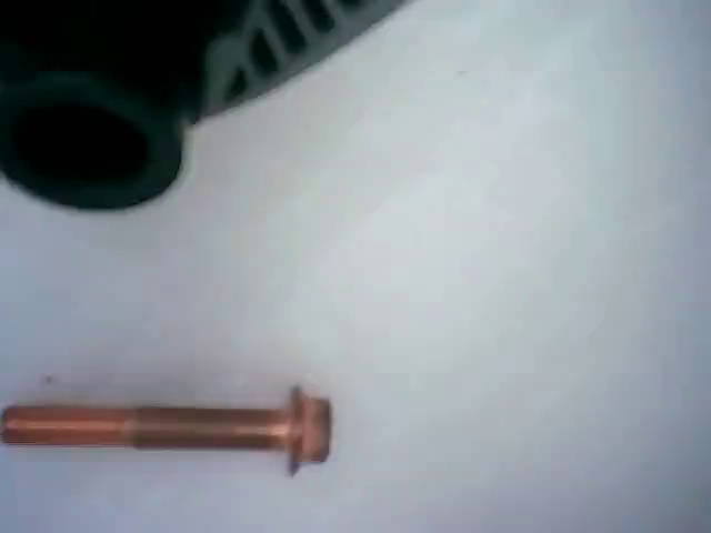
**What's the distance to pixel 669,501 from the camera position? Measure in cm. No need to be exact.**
21 cm.

